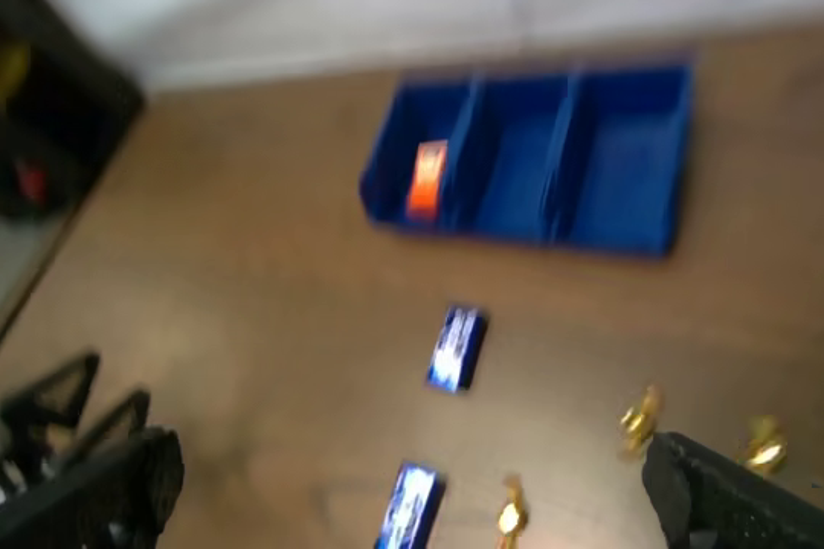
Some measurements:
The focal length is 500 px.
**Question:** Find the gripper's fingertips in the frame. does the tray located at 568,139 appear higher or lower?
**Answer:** higher

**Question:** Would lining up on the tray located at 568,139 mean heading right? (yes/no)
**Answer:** yes

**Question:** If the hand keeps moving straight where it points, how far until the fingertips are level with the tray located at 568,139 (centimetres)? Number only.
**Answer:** 37.9

